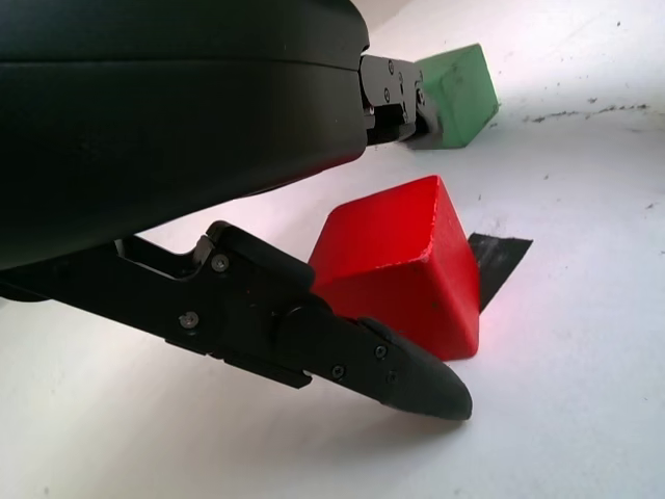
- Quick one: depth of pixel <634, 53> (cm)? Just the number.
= 19.8
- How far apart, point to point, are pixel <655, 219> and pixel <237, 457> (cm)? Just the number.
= 15.7
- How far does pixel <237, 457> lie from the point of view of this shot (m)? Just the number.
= 0.139
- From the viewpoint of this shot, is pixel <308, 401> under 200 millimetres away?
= yep
